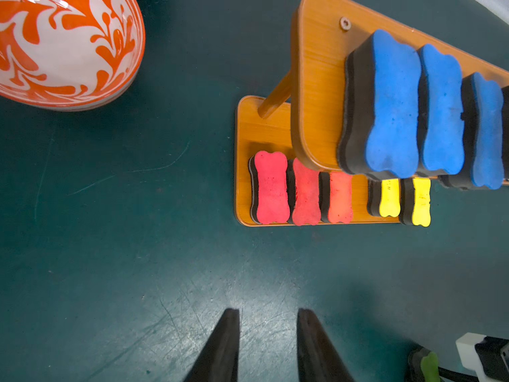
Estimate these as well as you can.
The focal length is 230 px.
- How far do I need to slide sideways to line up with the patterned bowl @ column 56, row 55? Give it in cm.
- 17.1 cm to the left
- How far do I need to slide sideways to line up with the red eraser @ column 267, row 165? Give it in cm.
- 0.2 cm to the left
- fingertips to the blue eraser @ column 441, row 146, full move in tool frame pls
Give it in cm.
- 9.8 cm to the right; 5.4 cm up; 6.3 cm forward
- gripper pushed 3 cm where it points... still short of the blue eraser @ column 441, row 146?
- yes
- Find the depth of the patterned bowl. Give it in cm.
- 18.1 cm
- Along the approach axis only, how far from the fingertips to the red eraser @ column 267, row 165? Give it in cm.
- 15.8 cm
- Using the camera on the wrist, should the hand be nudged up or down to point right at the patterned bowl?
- up
